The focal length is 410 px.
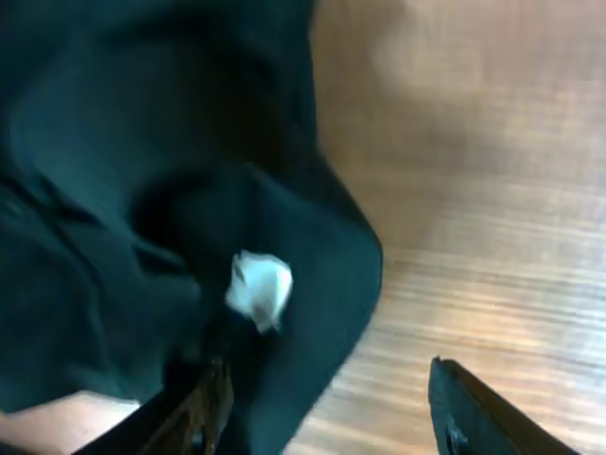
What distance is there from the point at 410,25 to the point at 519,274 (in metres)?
0.099

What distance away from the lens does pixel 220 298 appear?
0.167m

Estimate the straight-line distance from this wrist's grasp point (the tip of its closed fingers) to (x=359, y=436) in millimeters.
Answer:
142

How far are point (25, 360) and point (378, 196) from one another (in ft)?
0.599

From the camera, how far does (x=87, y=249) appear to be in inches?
7.04

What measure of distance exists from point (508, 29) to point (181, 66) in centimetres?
10.8

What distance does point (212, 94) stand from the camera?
142 mm

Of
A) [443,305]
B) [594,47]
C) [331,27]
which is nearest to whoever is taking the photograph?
[594,47]

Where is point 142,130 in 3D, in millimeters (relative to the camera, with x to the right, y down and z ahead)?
(-55, -33, 145)

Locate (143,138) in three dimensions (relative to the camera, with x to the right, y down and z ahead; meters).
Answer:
(-0.055, -0.031, 0.145)

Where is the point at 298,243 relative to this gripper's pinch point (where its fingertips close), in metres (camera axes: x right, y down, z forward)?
(-0.007, -0.029, 0.055)

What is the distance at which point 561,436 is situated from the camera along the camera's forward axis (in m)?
0.169

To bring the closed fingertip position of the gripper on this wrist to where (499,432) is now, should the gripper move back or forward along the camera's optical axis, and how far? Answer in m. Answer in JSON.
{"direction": "back", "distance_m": 0.035}

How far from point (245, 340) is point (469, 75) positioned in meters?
0.131

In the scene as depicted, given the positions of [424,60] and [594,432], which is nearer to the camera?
[424,60]

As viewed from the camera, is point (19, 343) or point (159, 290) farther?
point (19, 343)

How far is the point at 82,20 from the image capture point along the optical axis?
0.159 m

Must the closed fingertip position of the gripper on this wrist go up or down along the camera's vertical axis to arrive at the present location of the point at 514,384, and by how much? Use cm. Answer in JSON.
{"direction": "down", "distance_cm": 3.3}

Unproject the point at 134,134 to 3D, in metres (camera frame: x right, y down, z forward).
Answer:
(-0.058, -0.032, 0.146)

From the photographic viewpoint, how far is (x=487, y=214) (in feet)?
0.484

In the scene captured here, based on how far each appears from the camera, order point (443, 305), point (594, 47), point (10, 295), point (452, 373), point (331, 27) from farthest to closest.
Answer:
point (10, 295), point (443, 305), point (331, 27), point (594, 47), point (452, 373)

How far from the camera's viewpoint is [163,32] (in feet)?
0.478

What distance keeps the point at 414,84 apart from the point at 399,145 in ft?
0.074

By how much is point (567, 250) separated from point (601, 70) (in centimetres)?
6.1

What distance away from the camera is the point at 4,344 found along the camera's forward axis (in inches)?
7.86

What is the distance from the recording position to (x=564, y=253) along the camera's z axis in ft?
0.466
